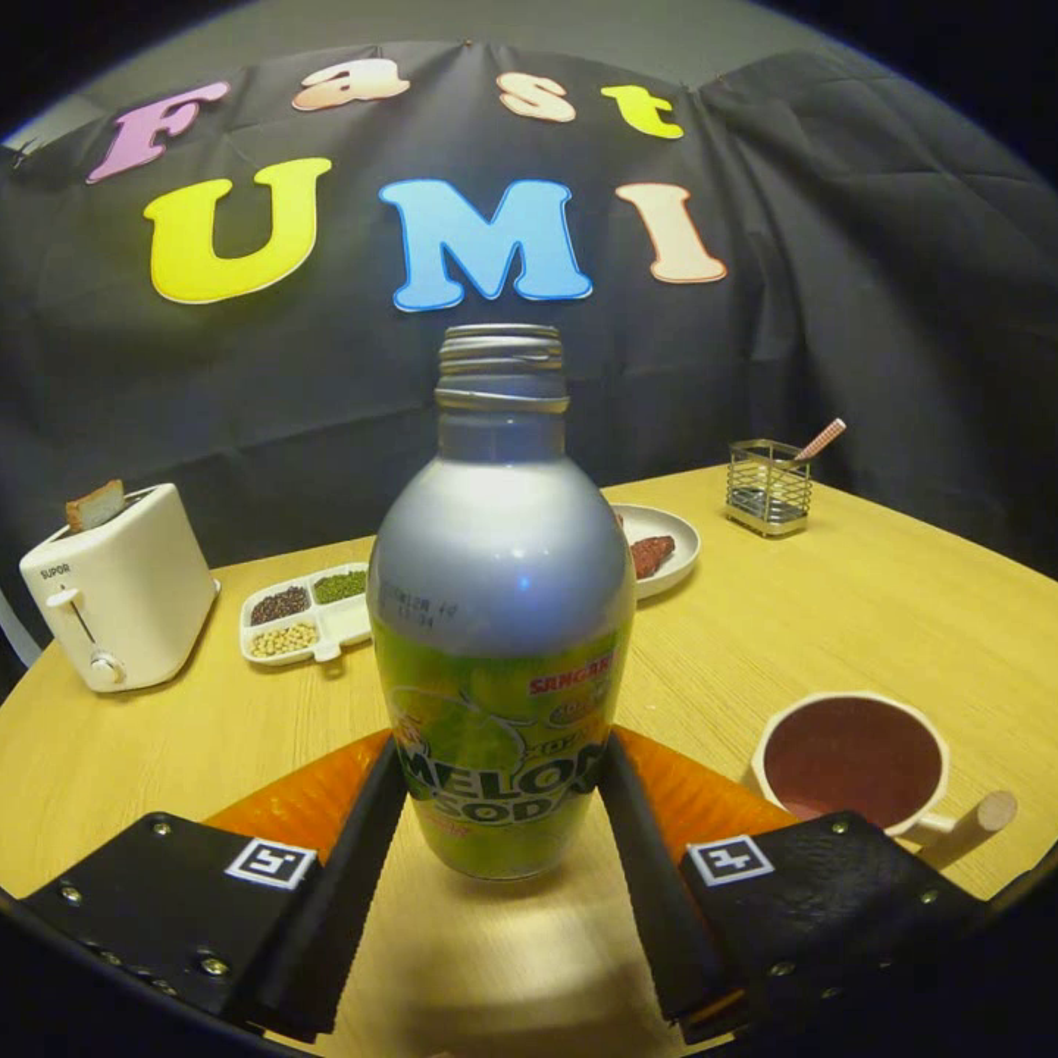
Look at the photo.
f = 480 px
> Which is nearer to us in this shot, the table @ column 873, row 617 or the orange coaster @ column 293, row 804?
orange coaster
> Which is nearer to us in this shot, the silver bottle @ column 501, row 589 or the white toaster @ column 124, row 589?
silver bottle
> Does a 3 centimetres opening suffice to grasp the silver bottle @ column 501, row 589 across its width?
No
